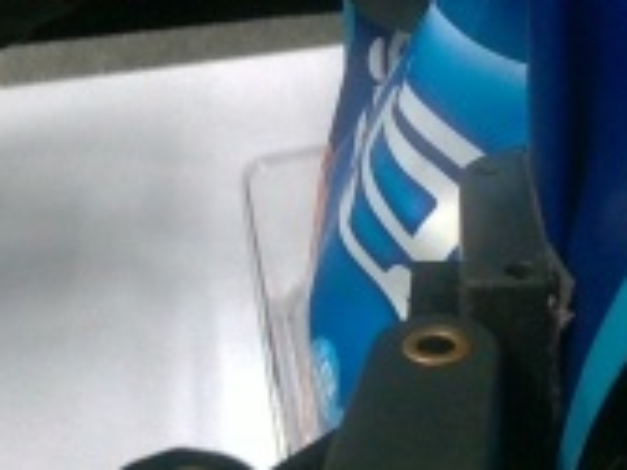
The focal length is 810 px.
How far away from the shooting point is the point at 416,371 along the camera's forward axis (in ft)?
0.23

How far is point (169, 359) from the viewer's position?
13.59 inches

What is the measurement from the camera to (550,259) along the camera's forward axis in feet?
0.26

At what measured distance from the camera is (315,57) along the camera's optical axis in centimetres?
47.0

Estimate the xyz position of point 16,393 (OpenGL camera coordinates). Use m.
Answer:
(-0.114, -0.062, -0.347)

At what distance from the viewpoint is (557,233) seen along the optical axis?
0.08 meters

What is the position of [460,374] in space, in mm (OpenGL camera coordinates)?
(13, -12, -68)

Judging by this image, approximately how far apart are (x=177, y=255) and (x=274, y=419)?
0.351 feet

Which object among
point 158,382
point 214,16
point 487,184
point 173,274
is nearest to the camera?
point 487,184

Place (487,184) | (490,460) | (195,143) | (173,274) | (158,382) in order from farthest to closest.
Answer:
(195,143) → (173,274) → (158,382) → (487,184) → (490,460)

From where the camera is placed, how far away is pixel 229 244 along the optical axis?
38.4cm

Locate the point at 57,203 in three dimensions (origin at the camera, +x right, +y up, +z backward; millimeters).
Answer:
(-121, 16, -419)

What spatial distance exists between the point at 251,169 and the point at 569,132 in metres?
0.23

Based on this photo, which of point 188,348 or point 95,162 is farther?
point 95,162

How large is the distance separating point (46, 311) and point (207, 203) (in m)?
0.08

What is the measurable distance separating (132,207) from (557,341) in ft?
1.15

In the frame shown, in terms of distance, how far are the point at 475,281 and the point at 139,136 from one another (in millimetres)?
386

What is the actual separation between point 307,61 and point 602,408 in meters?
0.41

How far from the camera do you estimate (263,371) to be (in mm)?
334

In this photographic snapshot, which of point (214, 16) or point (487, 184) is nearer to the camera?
point (487, 184)

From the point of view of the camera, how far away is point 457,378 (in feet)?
0.22

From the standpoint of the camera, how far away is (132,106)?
0.46 metres

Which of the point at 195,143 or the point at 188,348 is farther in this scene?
the point at 195,143
